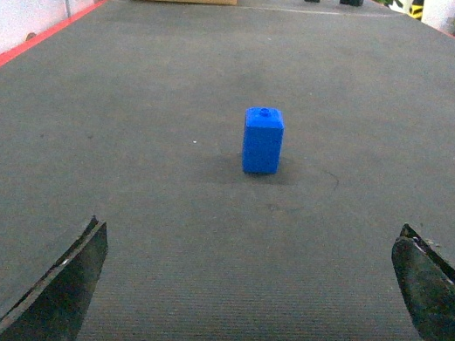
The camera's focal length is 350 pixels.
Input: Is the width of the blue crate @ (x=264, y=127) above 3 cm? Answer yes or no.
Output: yes
